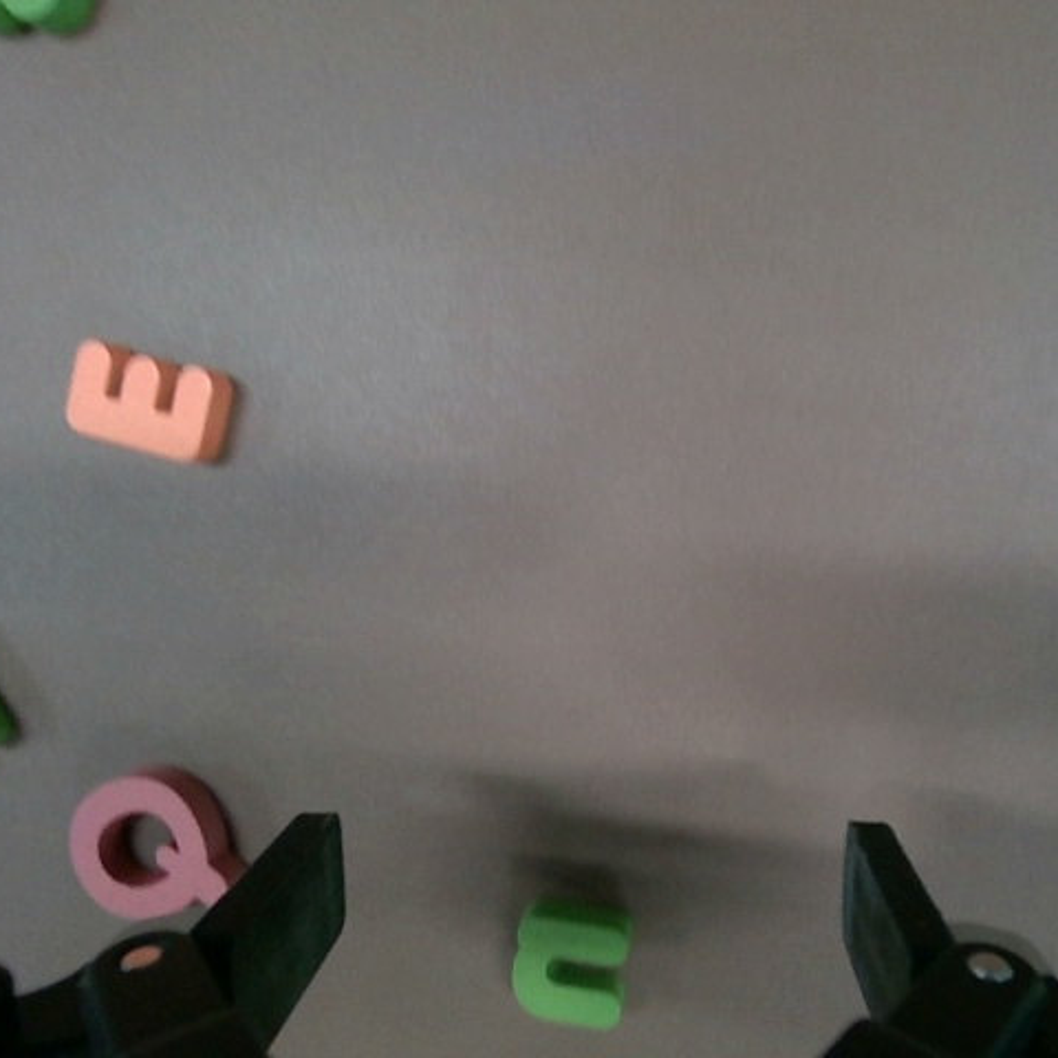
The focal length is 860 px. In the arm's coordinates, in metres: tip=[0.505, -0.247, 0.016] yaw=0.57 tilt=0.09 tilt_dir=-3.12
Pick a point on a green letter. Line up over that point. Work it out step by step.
Green letter: at (571, 962)
Where the gripper would land: (608, 819)
Error right in the picture ≈ -0.010 m
Error up in the picture ≈ -0.032 m
Picture right, in the arm's axes = (cos(yaw), sin(yaw)) = (cos(0.57), sin(0.57)) = (0.842, 0.540)
Picture up, in the arm's axes = (-sin(yaw), cos(yaw)) = (-0.540, 0.842)
Move = error right × picture right + error up × picture up = -0.010 × (0.842, 0.540) + (-0.032) × (-0.540, 0.842) = (0.009, -0.032) m
Goal = tip + move = (0.505, -0.247) + (0.009, -0.032) = (0.514, -0.279) m
Distance to move = √(0.009² + (-0.032)²) = 0.033 m
Already lined up (within 0.02 m)? 0.033 ≥ 0.02, so no
